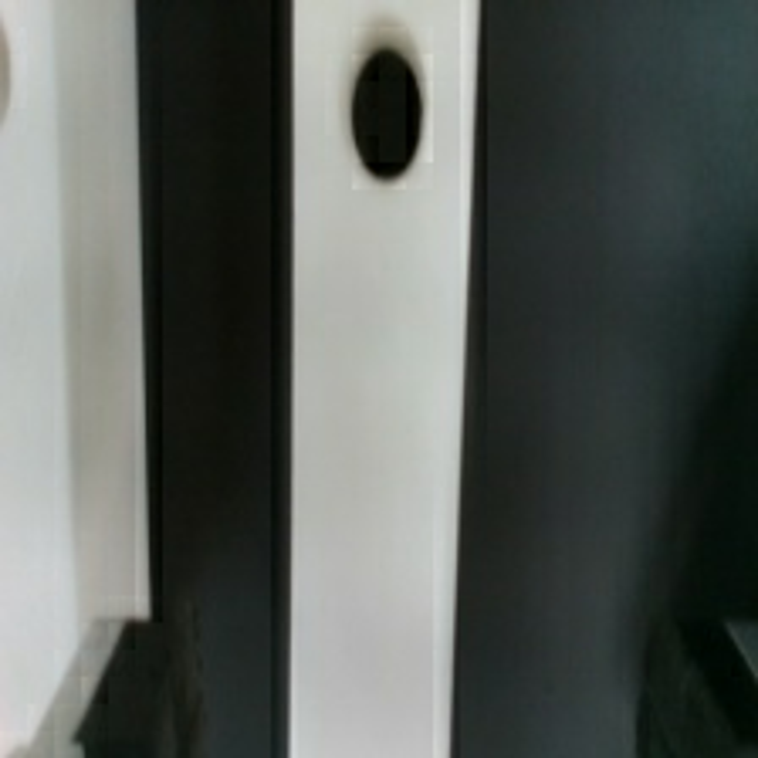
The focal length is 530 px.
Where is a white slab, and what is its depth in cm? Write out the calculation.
Location: (380, 269)
Edges: (296, 378), (462, 379)
Span in pixels = √((462 - 296)² + (379 - 378)²) = 166 px
Actual span ≈ 3.0 cm
Depth = focal length · actual span / span in pixels = 530 · 3.0 / 166 = 9.6 cm
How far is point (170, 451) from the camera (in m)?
0.125
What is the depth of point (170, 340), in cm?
12.2
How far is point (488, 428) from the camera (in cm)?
12.3
